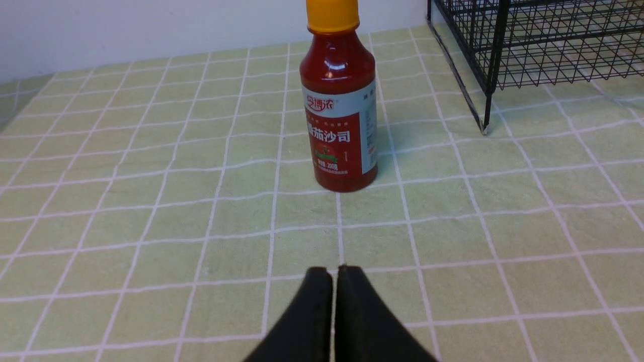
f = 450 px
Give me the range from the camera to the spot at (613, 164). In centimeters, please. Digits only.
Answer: 34.0
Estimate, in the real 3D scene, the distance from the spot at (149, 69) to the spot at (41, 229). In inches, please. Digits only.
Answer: 10.2
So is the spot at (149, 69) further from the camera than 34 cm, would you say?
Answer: yes
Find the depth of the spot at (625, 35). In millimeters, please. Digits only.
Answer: 493
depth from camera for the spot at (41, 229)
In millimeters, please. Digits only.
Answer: 355
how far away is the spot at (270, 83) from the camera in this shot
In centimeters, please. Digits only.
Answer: 49.0
